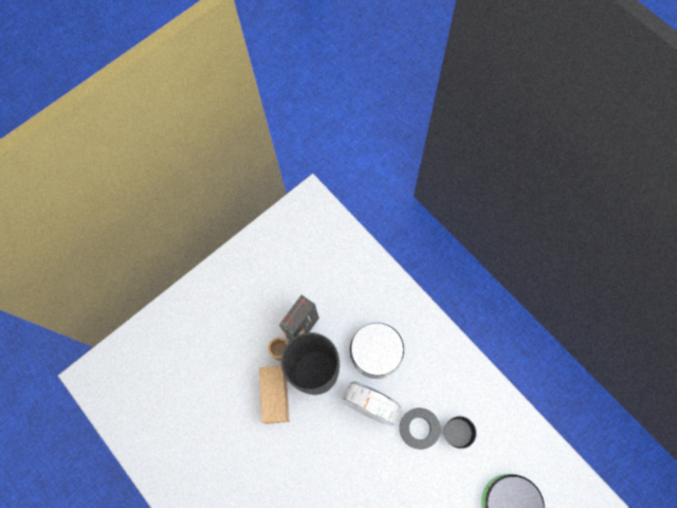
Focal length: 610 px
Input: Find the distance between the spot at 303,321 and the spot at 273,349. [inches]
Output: 4
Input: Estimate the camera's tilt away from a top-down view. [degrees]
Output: 18
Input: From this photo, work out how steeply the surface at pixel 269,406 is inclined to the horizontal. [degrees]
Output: 0
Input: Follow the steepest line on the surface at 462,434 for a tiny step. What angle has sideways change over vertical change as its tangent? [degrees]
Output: 90
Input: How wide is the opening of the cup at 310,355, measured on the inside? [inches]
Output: 3
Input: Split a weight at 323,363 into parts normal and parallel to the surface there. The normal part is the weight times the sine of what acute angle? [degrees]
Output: 90
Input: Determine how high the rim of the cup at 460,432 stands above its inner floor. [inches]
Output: 1
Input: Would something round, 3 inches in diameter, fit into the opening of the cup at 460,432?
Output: No.
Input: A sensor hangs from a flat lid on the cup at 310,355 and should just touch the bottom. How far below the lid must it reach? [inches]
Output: 5
